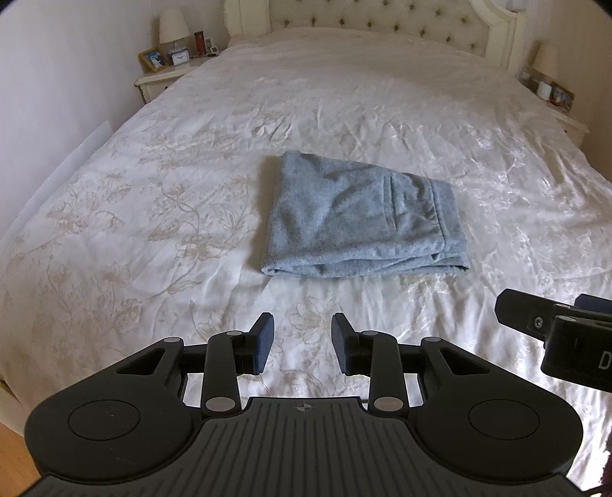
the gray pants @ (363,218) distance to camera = 417mm
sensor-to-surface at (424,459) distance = 42mm
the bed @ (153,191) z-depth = 496mm
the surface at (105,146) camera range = 612mm
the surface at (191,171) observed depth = 534mm
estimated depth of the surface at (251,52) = 1117mm
